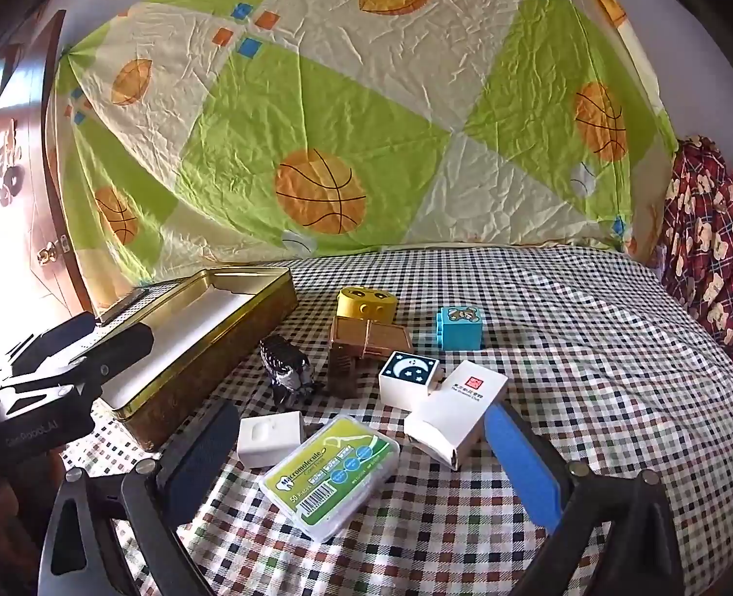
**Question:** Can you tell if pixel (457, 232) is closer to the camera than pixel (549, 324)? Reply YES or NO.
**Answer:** NO

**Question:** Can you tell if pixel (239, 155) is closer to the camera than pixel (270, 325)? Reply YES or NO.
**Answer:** NO

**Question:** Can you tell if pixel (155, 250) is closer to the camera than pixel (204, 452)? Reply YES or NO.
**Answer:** NO

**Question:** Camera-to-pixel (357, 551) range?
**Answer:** about 12.0 cm

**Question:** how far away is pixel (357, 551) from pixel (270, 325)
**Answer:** about 27.1 cm

